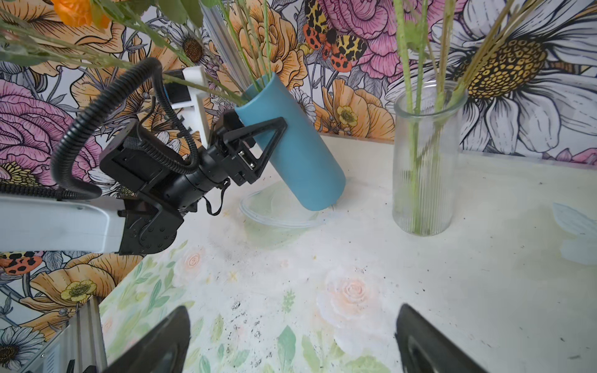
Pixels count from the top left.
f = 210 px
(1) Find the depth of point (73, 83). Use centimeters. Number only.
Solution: 44.4
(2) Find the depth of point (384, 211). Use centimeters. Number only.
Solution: 38.8
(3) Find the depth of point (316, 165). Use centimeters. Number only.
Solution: 32.9
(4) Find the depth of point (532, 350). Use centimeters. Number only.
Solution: 22.2
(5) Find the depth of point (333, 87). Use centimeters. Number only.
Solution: 52.4
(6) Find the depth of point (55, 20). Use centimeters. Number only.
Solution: 40.8
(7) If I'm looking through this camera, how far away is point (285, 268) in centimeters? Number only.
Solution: 39.5
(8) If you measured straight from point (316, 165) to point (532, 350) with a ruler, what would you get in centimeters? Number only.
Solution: 31.3
